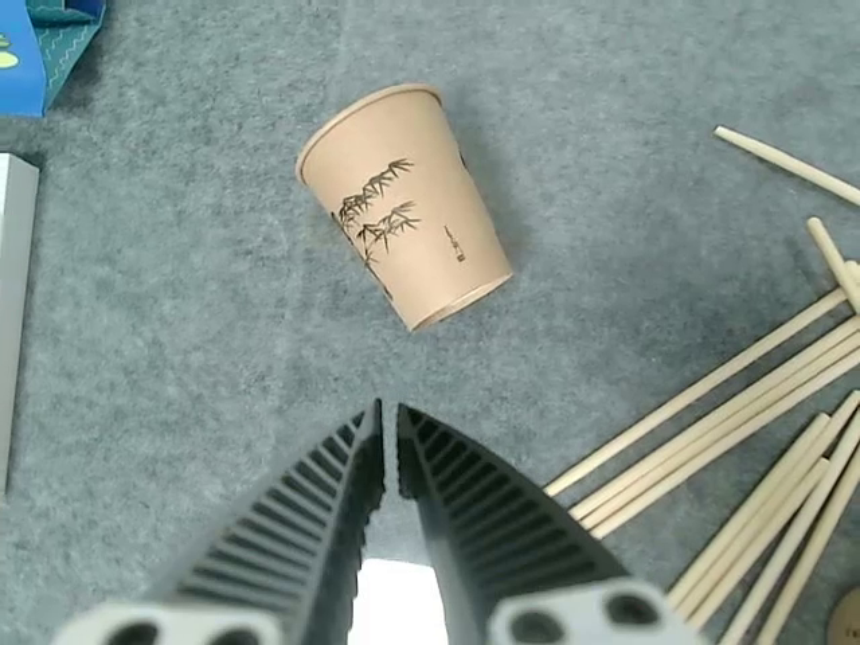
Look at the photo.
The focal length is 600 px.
> What's your best estimate of how long the paper cup is? Report lengths in cm. Return JSON.
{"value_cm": 11}
> So how far away from us is the blue box in this picture? Report lengths in cm. Return JSON.
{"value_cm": 31}
> Can you estimate how wide the paper cup actually is? Report lengths in cm. Return JSON.
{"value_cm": 6}
